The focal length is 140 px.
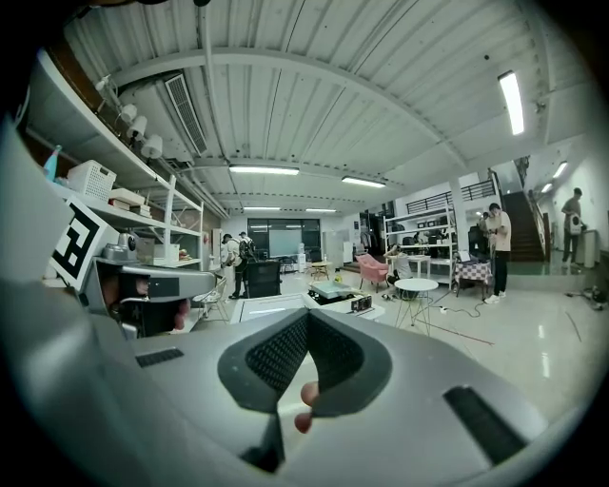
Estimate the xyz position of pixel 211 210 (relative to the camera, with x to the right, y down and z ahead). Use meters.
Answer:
(-3.319, -0.965, 4.350)

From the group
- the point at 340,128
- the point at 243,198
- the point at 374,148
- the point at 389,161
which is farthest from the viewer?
the point at 243,198

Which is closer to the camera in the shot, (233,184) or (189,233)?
(189,233)

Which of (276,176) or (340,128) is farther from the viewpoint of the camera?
(276,176)

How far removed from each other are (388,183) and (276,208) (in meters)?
3.63

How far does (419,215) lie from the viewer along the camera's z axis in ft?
10.31

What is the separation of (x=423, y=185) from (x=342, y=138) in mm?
2939

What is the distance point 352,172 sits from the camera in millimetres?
3241

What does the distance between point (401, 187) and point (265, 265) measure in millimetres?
4298

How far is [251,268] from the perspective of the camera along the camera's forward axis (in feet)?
6.33

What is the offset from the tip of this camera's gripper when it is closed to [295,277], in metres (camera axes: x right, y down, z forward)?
(-0.479, 1.419, 5.238)

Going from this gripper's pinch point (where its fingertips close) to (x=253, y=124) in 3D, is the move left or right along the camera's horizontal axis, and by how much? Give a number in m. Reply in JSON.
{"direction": "left", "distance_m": 0.788}

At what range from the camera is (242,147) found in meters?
2.18

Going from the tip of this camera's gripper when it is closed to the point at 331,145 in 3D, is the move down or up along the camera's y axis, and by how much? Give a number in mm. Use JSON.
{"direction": "up", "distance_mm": 1719}

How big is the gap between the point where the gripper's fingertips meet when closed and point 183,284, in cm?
12.4

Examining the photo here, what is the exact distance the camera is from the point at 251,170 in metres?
2.27

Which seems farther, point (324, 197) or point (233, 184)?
point (324, 197)

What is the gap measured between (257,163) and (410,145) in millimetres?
2944

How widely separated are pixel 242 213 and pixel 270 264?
12.901 feet

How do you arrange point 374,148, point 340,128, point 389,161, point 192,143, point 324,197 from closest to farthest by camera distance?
point 192,143 < point 340,128 < point 374,148 < point 389,161 < point 324,197

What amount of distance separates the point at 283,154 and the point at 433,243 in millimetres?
3939

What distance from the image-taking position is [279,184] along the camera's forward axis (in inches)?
149.68

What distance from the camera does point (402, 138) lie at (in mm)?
1911

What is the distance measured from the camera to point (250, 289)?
1930mm

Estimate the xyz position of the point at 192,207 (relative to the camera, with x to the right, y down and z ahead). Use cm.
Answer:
(-201.7, -53.9, 208.1)

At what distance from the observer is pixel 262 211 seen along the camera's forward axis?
510.3 centimetres

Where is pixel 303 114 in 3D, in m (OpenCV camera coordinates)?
(-0.071, -1.698, 1.600)
